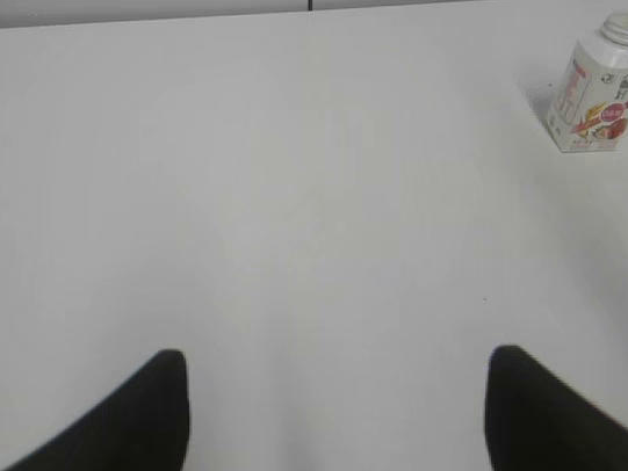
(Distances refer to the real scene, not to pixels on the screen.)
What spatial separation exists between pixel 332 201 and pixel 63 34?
0.352 m

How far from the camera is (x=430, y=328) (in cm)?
33.3

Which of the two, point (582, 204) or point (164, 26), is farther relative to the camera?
point (164, 26)

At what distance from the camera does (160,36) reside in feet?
1.850

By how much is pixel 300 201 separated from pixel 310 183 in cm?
2.0

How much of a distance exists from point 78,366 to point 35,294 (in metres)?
0.063

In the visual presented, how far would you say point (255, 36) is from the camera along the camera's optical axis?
56.5cm

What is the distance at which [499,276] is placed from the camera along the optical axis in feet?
1.173

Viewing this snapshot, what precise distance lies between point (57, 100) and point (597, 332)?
0.447 m

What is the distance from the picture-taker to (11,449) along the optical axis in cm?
29.3

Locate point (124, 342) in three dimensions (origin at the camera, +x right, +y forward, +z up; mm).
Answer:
(-108, 331, -61)

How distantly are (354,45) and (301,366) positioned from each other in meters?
0.351

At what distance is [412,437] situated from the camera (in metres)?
0.291

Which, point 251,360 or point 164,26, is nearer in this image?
point 251,360

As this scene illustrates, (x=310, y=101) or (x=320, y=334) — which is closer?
(x=320, y=334)

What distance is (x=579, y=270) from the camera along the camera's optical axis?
0.359 metres

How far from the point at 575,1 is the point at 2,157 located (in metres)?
0.577

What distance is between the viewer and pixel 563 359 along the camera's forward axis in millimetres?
318

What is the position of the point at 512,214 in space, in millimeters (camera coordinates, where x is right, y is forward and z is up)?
(138, 394, 15)

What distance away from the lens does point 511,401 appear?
0.104 metres

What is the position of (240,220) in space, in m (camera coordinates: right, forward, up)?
(-0.050, 0.393, 0.010)
